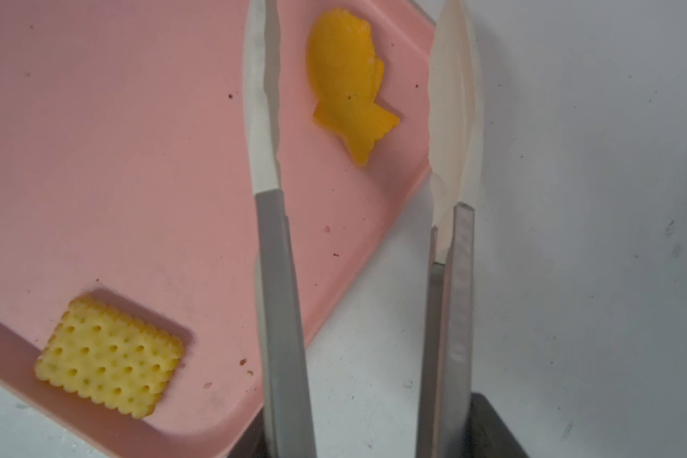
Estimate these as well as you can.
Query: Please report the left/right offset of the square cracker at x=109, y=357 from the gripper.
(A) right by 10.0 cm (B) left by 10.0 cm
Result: (B)
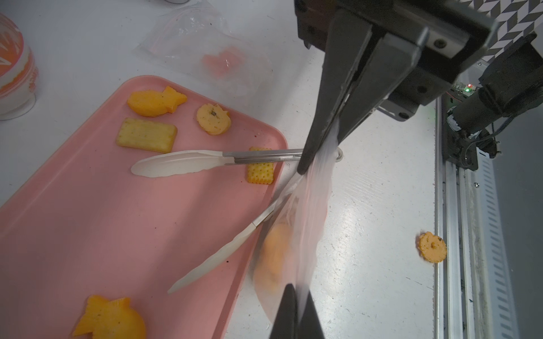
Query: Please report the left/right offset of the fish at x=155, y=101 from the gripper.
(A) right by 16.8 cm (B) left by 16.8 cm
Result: (B)
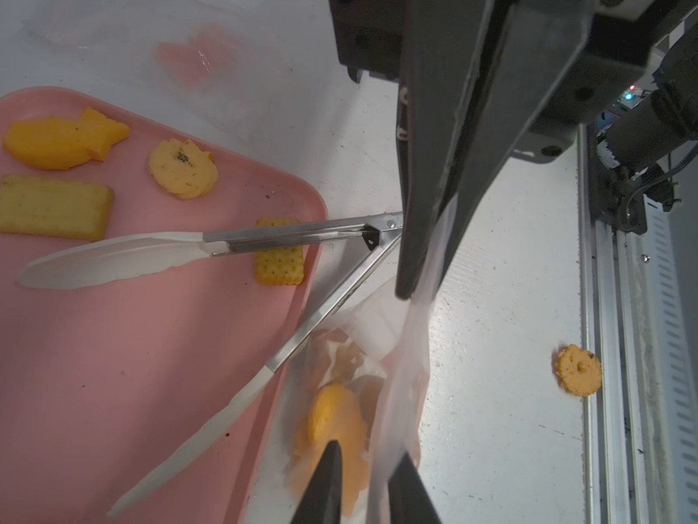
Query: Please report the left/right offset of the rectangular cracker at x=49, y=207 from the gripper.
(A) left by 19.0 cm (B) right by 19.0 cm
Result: (A)
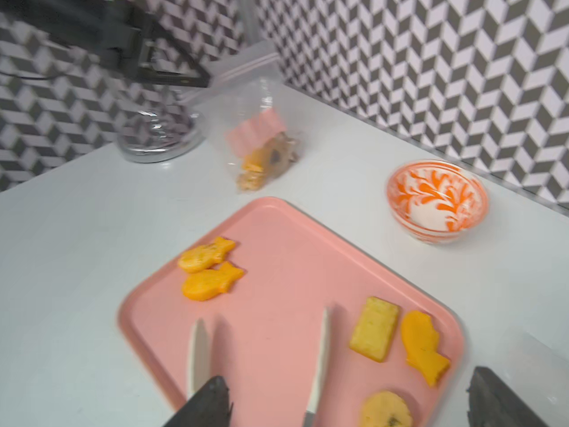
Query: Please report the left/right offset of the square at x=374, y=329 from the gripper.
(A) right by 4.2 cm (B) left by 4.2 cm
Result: (A)
